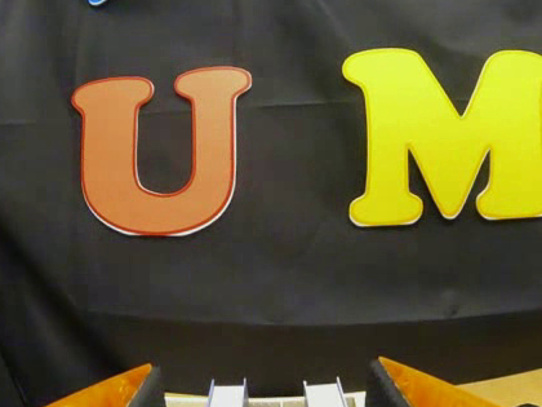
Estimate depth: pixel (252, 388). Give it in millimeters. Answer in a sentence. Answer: The range from the camera to pixel (252, 388) is 646 mm.
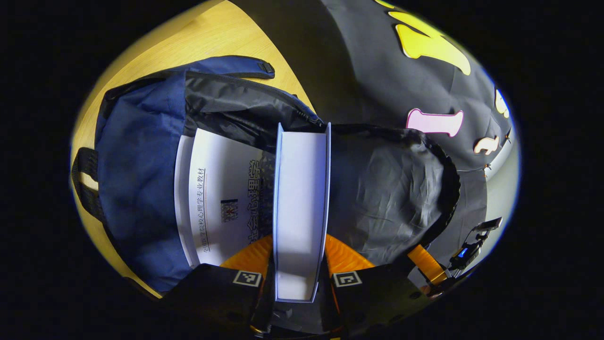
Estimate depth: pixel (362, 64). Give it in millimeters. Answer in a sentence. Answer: The range from the camera to pixel (362, 64) is 273 mm.
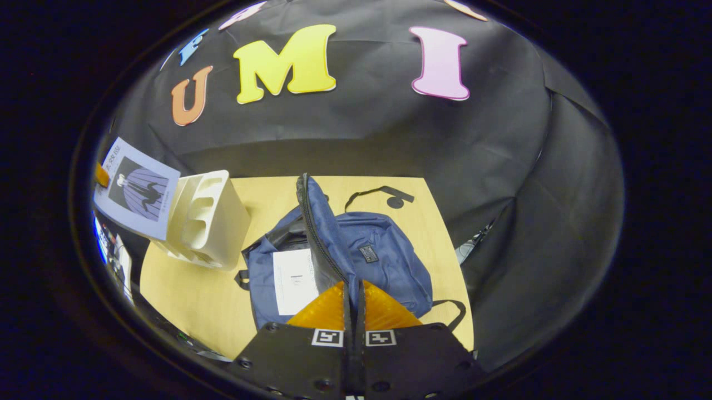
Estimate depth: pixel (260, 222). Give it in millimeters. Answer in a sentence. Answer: The range from the camera to pixel (260, 222) is 521 mm.
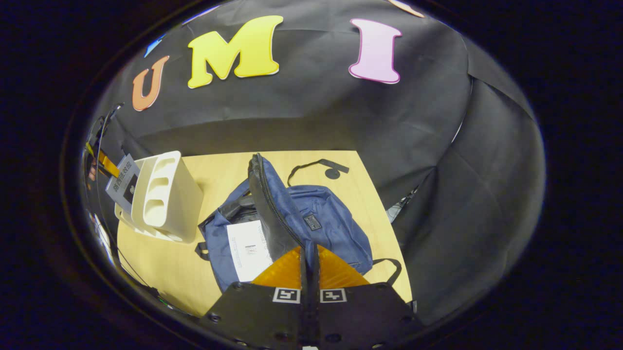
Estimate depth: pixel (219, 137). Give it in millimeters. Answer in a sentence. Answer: The range from the camera to pixel (219, 137) is 546 mm.
